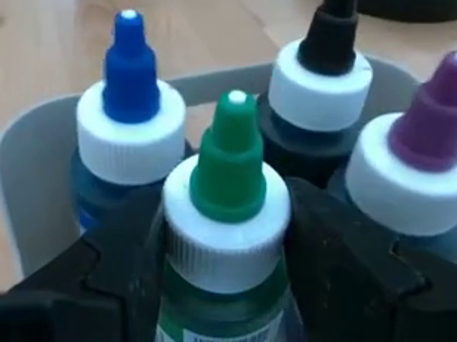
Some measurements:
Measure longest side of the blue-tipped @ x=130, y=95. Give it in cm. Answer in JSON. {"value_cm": 2.6}
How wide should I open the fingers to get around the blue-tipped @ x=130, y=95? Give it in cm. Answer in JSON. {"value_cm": 1.2}
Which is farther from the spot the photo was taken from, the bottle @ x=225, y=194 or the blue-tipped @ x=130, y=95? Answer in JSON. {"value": "blue-tipped"}
